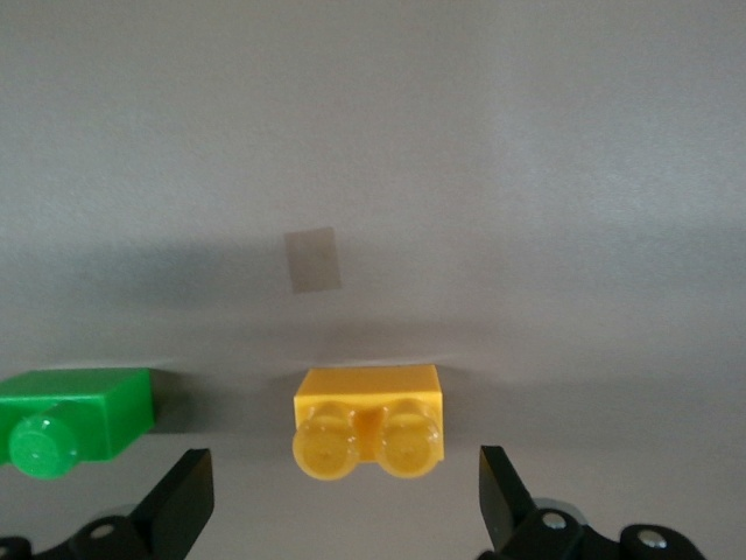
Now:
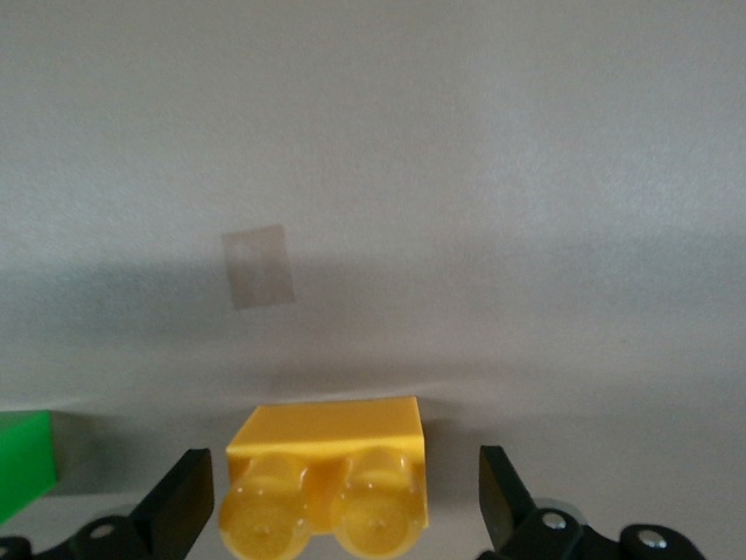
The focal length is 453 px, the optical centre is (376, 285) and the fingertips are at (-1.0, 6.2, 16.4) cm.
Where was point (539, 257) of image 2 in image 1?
[538, 245]
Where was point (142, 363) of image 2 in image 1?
[221, 333]
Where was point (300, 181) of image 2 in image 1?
[346, 191]
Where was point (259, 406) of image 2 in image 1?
[311, 369]
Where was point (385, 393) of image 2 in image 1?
[411, 361]
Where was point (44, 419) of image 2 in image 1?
[145, 375]
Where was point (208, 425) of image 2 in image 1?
[272, 383]
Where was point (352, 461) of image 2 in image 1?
[387, 409]
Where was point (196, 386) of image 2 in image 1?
[263, 352]
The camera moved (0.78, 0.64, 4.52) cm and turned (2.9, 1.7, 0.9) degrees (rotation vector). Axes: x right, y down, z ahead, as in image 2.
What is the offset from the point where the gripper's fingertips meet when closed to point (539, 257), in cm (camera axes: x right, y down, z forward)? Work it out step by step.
Match in image 1: (538, 245)
Lens distortion: small, but the point shifts too little to triangulate reliably
Estimated depth ≈ 17.2 cm
Right of the camera = (x − centre x) × depth / focal length = (539 − 376) × 17.2 / 453 = 6.2 cm
Down from the camera = (y − centre y) × depth / focal length = (257 − 285) × 17.2 / 453 = -1.1 cm
Offset = (right, down, depth) − fingertips = (6.2, -1.1, 17.2) − (-1.0, 6.2, 16.4) = (7.2, -7.3, 0.8) cm
Between the fingers? no
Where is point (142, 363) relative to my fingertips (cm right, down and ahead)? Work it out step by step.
Match in image 1: (221, 333)
Lens distortion: small
With the camera's turn undone = (221, 333) rotated by (-2.9, -1.7, -0.9) degrees = (206, 360)
Disparity in x = 206 − 142 = 64 px
Pixels from centre = 206 − 376 = -170 px
Depth = (focal length × move right − pixels from centre × move ahead) / disparity = (453 × 0.78 − (-170) × 4.52) / 64 = (353.34 − (-768.4)) / 64 = 1121.74 / 64 = 17.5 cm
Right of the camera = (x − centre x) × depth / focal length = (142 − 376) × 17.5 / 453 = -9.0 cm
Down from the camera = (y − centre y) × depth / focal length = (363 − 285) × 17.5 / 453 = 3.0 cm
Offset = (right, down, depth) − fingertips = (-9.0, 3.0, 17.5) − (-1.0, 6.2, 16.4) = (-8.0, -3.2, 1.1) cm
Between the fingers? no
